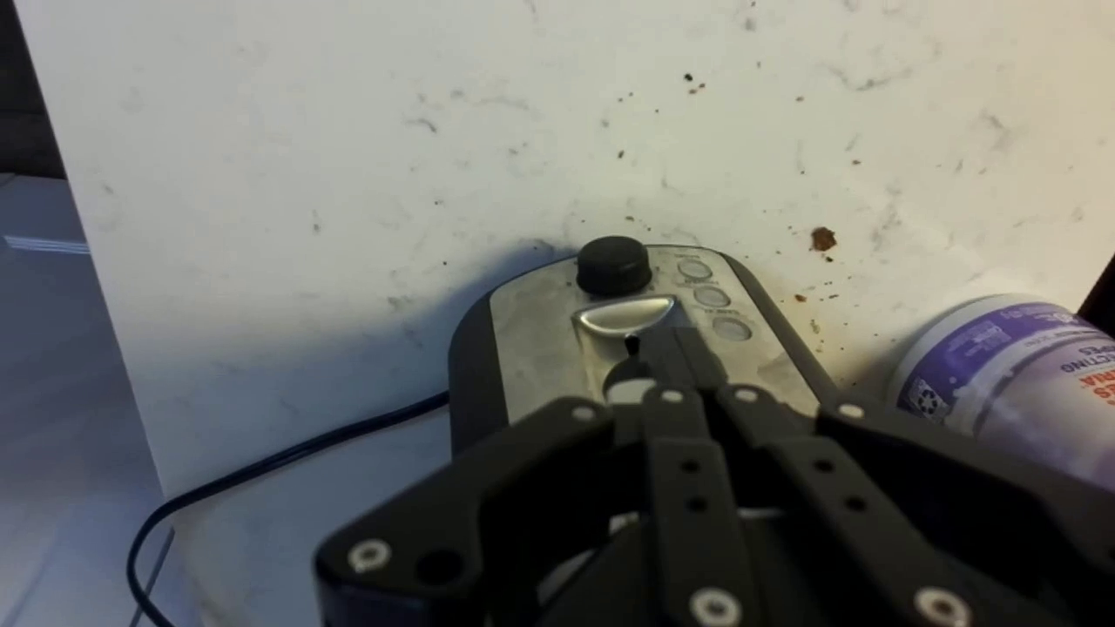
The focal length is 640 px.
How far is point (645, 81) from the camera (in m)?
0.25
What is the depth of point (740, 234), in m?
0.29
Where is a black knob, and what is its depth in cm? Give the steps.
Location: (614, 269)
Opposite edges: (577, 267), (649, 267)
Span in the image = 649 - 577 = 72 px
Real span: about 2.7 cm
Depth = focal length * real span / span in the image = 640 * 2.7 / 72 = 24.0 cm
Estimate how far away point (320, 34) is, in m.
0.23
